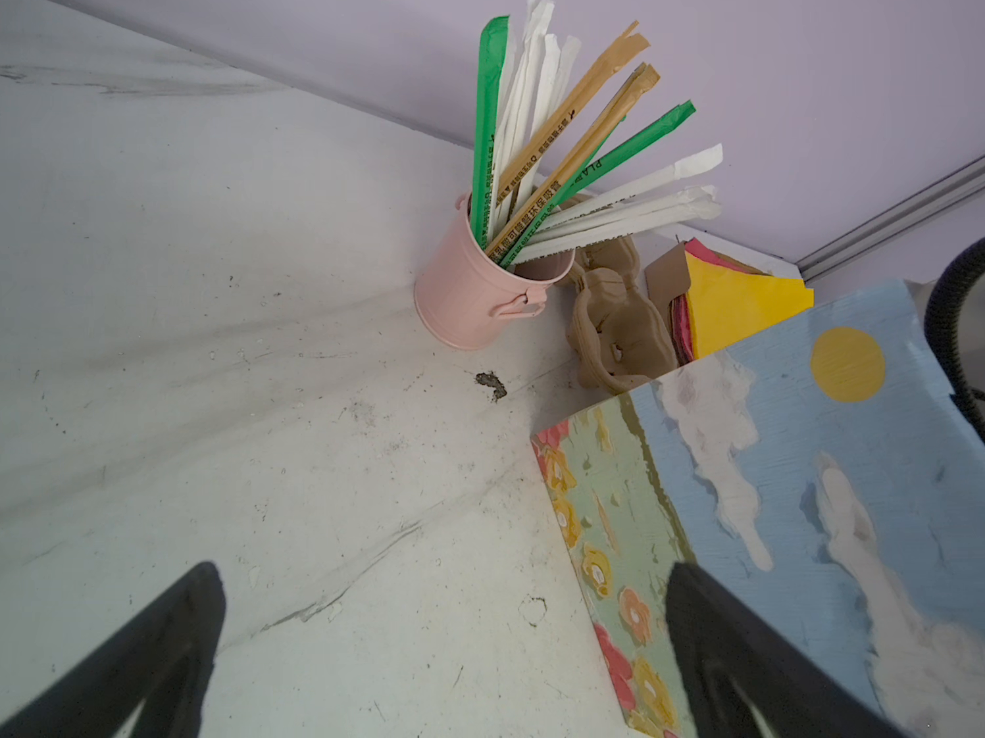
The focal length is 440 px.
Relative to my fingers, the bag seen at column 789, row 495 is on my right.
Along the gripper's pointing direction, the bag seen at column 789, row 495 lies ahead of the fingertips by 0.097 metres.
